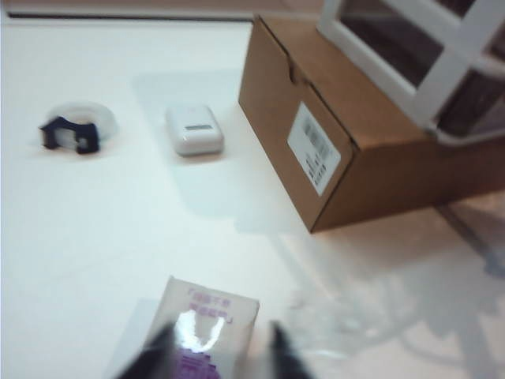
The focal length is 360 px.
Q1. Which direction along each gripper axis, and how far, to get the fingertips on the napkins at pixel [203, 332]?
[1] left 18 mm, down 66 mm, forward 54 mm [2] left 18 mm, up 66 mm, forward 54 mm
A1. 1

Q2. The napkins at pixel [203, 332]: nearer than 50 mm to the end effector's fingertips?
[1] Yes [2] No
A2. 2

